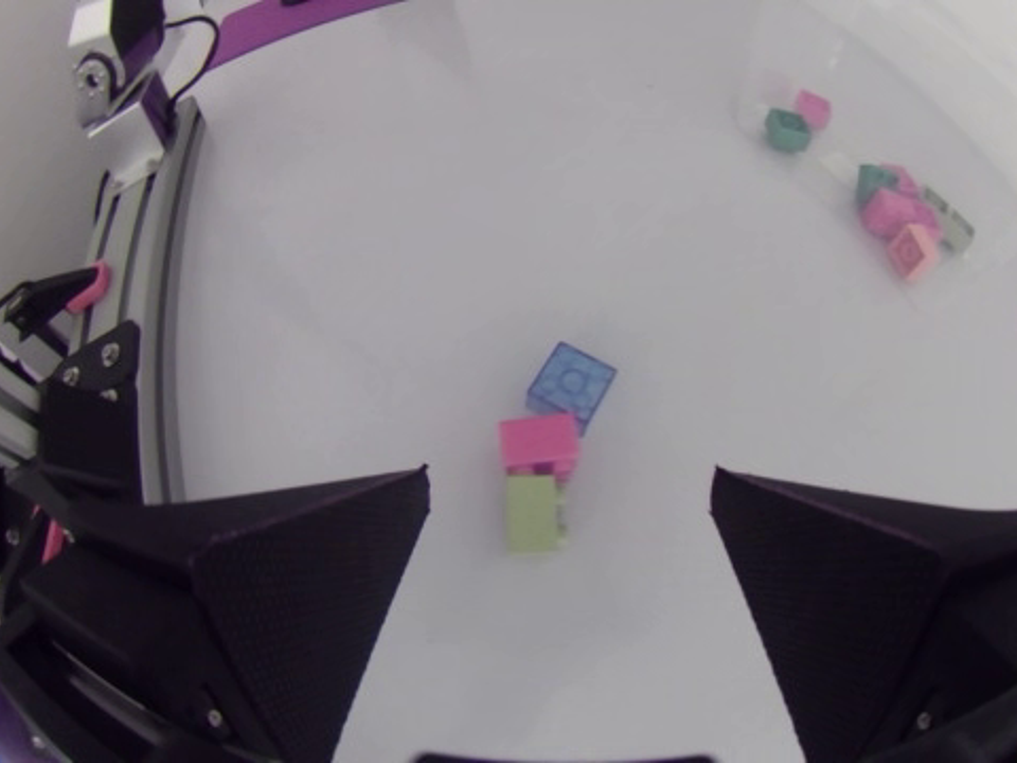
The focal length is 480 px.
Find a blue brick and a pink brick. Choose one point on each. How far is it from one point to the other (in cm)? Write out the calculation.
Blue brick: pixel (571, 382), depth ~ 22.2 cm
Pink brick: pixel (537, 444), depth ~ 19.5 cm
Gap in the image plane ~ 2.7 cm
Depth gap = 22.2 - 19.5 = 2.7 cm
Total distance = sqrt(gap in the image plane**2 + depth gap**2) = sqrt(2.7**2 + 2.7**2) = 3.8 cm
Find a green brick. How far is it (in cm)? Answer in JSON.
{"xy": [534, 516], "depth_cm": 18.1}
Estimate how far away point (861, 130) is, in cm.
39.6
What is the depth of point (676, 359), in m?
0.25
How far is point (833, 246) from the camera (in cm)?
30.7
